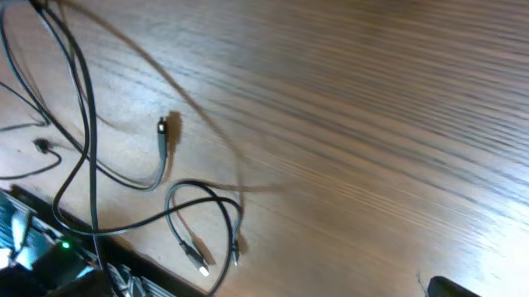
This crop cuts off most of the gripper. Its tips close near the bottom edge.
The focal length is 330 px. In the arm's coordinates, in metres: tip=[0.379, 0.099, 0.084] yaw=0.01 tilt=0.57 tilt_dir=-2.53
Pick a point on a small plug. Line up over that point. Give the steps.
Small plug: pixel (195, 256)
Spot straight below the gripper: (364, 127)
Gap right in the picture ~ -0.148 m
Gap up in the picture ~ -0.227 m
Picture right, in the arm's axes = (cos(yaw), sin(yaw)) = (cos(0.01), sin(0.01)) = (1.000, 0.010)
Picture up, in the arm's axes = (-sin(yaw), cos(yaw)) = (-0.010, 1.000)
Move = gap right * picture right + gap up * picture up = -0.148 * (1.000, 0.010) + (-0.227) * (-0.010, 1.000) = (-0.146, -0.228) m
Goal = tip + move = (0.379, 0.099) + (-0.146, -0.228) = (0.233, -0.129) m
Distance to move = sqrt((-0.146)**2 + (-0.228)**2) = 0.271 m
Lined up before moving (within 0.02 m)? 0.271 >= 0.02, so no
